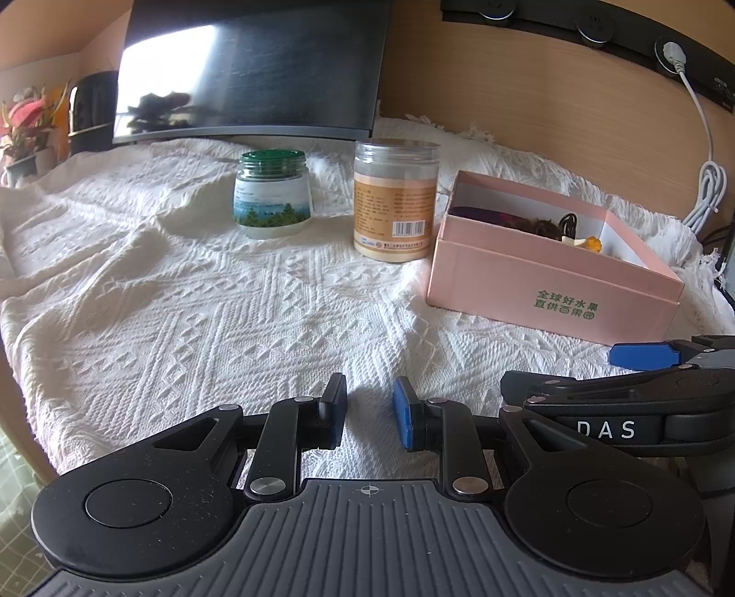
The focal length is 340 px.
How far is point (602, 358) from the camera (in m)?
0.201
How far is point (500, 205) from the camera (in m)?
0.363
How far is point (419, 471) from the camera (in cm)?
13.2
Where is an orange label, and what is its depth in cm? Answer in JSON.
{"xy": [394, 202], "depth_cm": 26.4}
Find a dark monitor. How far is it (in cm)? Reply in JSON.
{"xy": [257, 69], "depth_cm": 41.6}
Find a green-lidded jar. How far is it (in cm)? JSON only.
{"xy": [273, 193], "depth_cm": 29.2}
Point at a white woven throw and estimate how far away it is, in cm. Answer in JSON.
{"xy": [193, 302], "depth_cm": 22.0}
